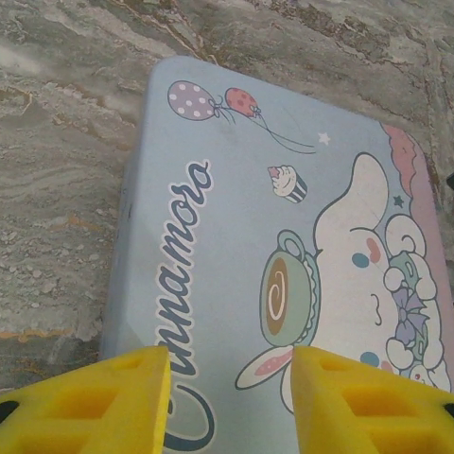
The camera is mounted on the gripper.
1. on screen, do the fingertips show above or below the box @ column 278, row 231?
below
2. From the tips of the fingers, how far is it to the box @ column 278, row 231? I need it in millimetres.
49 millimetres
